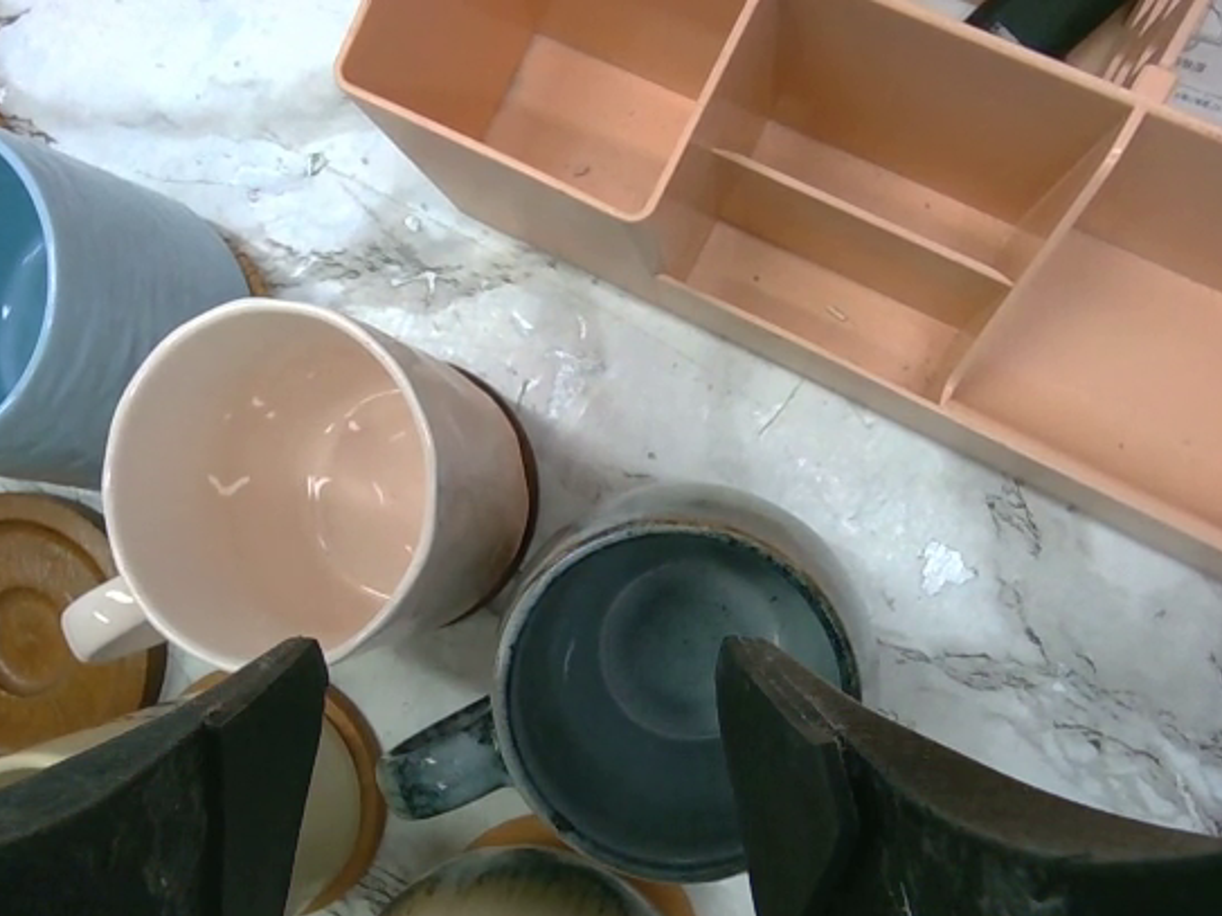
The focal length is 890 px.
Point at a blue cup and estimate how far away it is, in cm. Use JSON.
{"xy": [12, 280], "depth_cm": 30.4}
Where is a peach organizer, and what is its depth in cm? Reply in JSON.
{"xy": [977, 235], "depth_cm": 25.0}
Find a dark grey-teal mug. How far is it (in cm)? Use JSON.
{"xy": [597, 721], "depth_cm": 23.8}
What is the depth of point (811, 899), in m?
0.10
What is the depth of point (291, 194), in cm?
30.3
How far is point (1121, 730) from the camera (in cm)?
25.8
